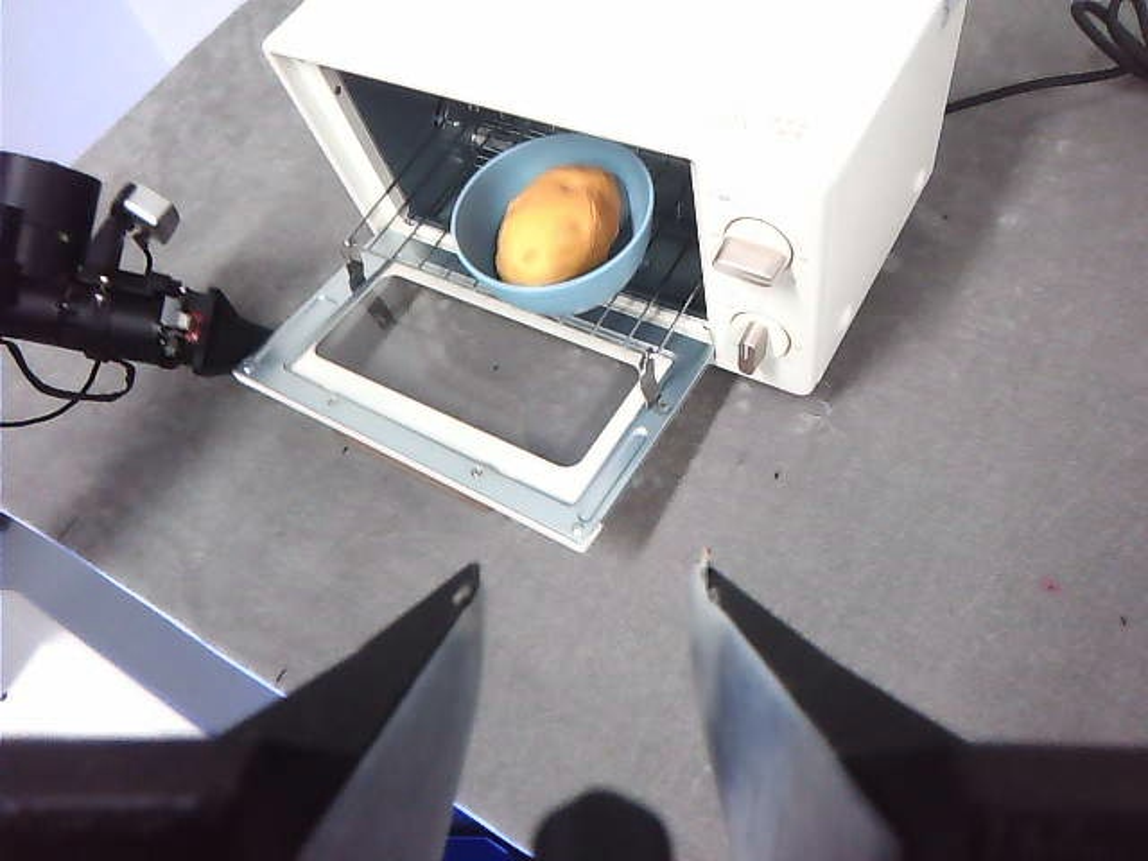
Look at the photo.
Operator: Toward which side of the frame must the cream TOSHIBA oven located at 779,117 be moved to get to the potato located at 560,225? Say left or right.
Robot: Left.
Operator: In the camera's frame, what displacement brings the cream TOSHIBA oven located at 779,117 to where the blue bowl located at 479,207 is? Give left/right, up/down and forward/back.
Robot: 15.1 cm to the left / 1.3 cm down / 10.2 cm forward.
Operator: Is the potato located at 560,225 narrow enough to fit between the fingers when they open to 3 cm?
Robot: No.
